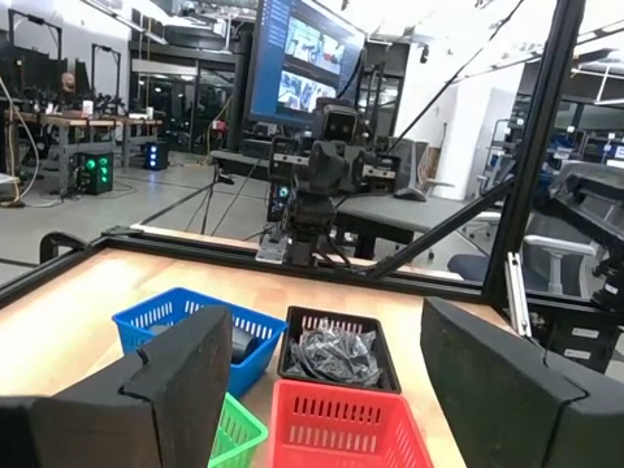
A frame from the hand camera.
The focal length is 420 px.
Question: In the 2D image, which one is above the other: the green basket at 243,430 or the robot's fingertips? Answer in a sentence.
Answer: The robot's fingertips appear above the green basket at 243,430 in the 2D image.

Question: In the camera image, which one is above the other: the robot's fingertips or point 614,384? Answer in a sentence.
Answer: In the camera image, the robot's fingertips are above point 614,384.

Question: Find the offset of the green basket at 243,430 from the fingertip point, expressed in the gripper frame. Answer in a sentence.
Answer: The displacement from the fingertips to the green basket at 243,430 in the end-effector frame is 1.6 inches to the left, 7.2 inches down and 5.7 inches forward.

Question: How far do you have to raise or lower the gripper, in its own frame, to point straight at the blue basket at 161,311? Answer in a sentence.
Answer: In the end effector's frame, the vertical correction needed to align with the blue basket at 161,311 is 7.6 inches down.

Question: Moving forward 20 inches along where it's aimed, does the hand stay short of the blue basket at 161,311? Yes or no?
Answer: No

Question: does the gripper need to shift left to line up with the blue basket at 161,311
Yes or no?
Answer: Yes

